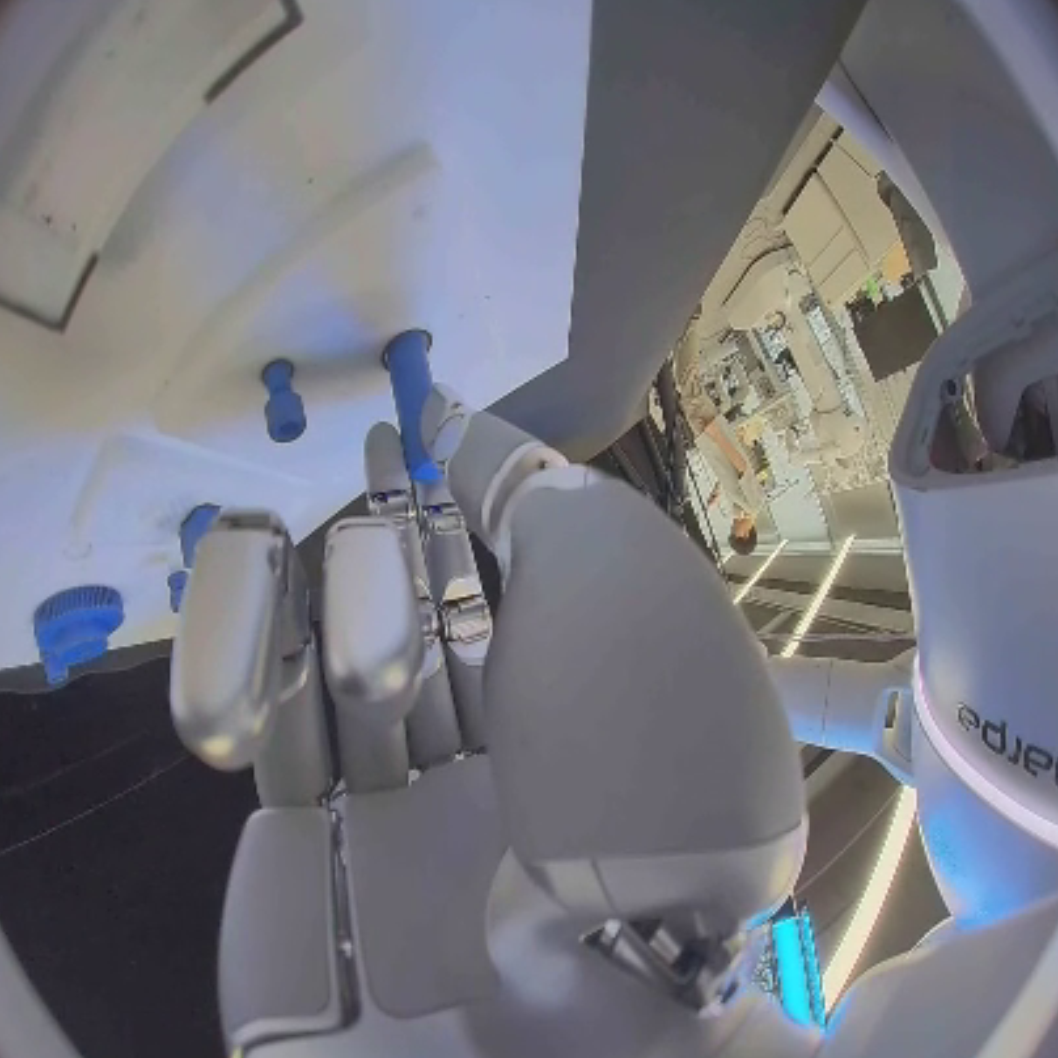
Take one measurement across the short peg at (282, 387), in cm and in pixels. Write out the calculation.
True size ≈ 2.3 cm
Edge pixels: (281, 359), (286, 440)
Size in the image = √((286 − 281)² + (440 − 359)²) = 81 px
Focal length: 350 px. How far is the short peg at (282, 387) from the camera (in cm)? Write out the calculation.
Depth = focal length × true size ÷ size in the image = 350 × 2.3 ÷ 81 = 9.9 cm
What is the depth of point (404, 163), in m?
0.07
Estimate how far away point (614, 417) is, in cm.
47.8
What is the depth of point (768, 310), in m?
2.02
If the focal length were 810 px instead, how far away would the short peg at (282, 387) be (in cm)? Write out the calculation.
Depth = focal length × true size ÷ size in the image = 810 × 2.3 ÷ 81 = 23.0 cm
